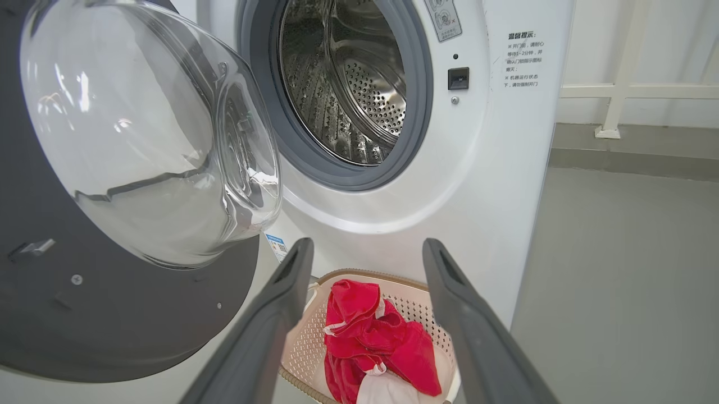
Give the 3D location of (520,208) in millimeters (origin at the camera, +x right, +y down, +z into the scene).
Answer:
(193, 10, 327)

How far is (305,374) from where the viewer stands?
1.565ft

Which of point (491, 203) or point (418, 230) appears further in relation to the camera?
point (418, 230)

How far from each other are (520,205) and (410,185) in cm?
15.1

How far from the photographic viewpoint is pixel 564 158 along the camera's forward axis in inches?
37.19

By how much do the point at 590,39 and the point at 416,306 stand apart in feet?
3.397

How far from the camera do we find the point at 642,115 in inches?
37.49

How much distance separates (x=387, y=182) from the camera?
44.5 cm

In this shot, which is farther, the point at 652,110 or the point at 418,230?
the point at 652,110

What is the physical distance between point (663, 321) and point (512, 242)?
415 millimetres

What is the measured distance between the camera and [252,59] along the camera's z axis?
447 millimetres

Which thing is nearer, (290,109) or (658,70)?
(290,109)

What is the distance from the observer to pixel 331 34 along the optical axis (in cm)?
66.2

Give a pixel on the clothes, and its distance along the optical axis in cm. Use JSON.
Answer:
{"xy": [376, 337], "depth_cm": 46.2}

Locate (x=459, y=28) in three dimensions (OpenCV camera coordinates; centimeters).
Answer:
(10.2, -17.5, 27.6)

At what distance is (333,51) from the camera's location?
68.8cm

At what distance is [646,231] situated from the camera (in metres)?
0.662

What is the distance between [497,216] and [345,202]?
26.5 cm
